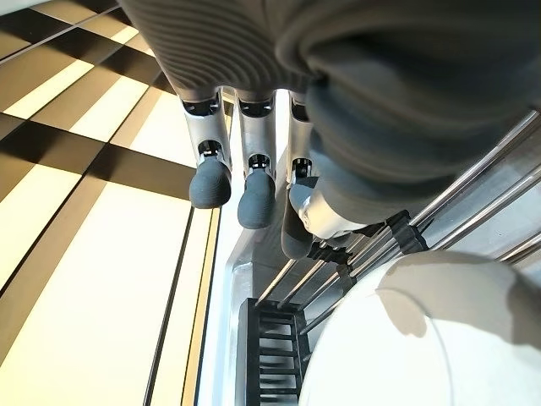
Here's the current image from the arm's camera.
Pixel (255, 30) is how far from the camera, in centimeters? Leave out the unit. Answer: 6.3
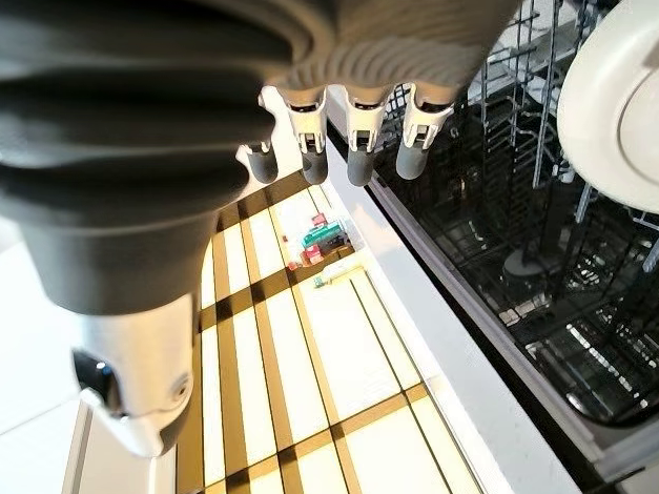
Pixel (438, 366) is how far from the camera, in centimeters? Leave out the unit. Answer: 21.5
